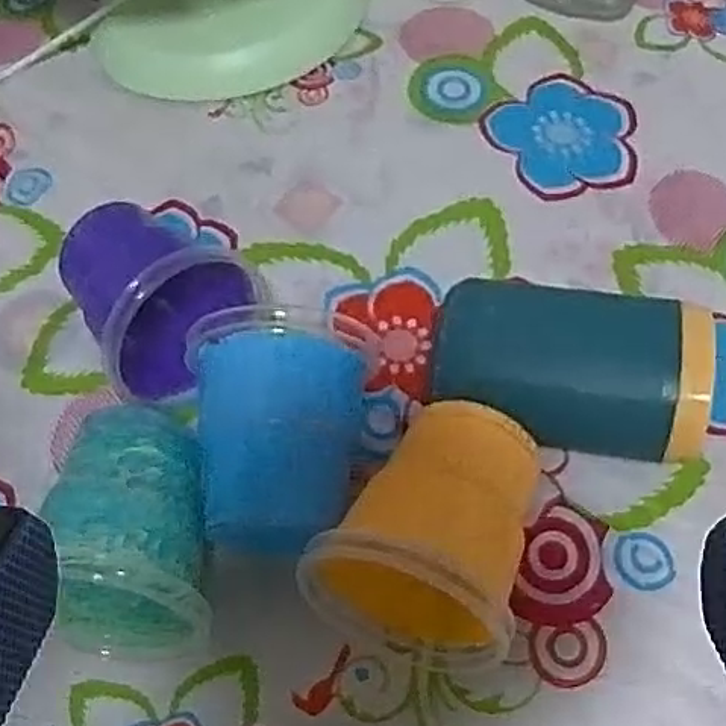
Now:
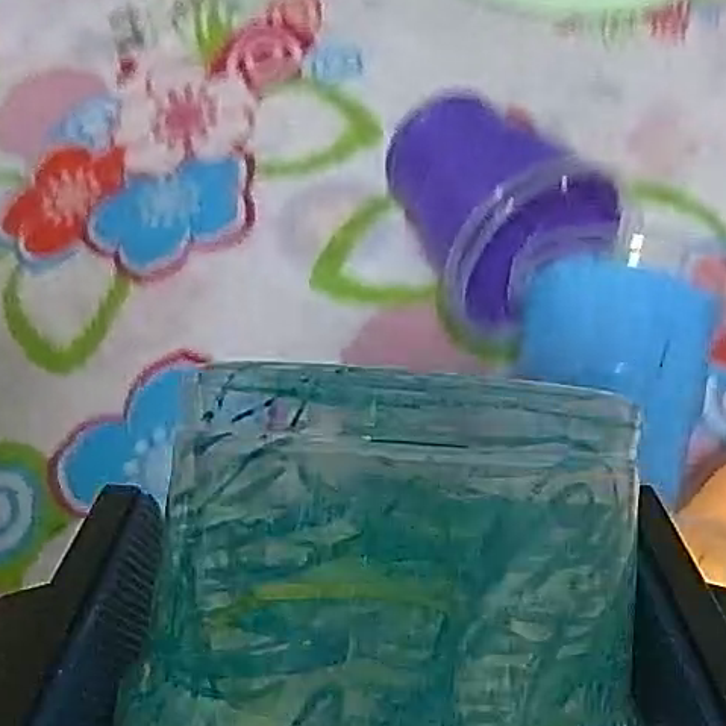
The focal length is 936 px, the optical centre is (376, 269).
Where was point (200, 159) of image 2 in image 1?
out of view
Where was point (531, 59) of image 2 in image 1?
[191, 148]
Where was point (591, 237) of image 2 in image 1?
[221, 308]
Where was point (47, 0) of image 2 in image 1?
out of view
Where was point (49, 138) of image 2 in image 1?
out of view
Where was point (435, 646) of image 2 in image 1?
moved
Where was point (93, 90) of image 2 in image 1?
out of view
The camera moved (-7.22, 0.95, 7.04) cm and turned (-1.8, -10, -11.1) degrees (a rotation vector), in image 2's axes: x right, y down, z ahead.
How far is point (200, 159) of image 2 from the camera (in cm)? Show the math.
In image 1: out of view, so can't triangulate
Estimated depth ≈ 41.5 cm
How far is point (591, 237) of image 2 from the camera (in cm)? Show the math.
In image 1: (221, 308)
Lens distortion: small
Without the rotation = (221, 308) rotated by (1.8, 10, 11.1) degrees = (383, 264)
Parallax in x = 383 − 591 = -208 px
Pixels from centre = 383 − 376 = 7 px
Depth = (focal length × move right − pixels from centre × move ahead) ÷ parallax = (936 × (-7.22) − 7 × 7.04) ÷ (-208) = (-6757.92 − 49.28) ÷ (-208) = -6807.2 ÷ (-208) = 32.7 cm
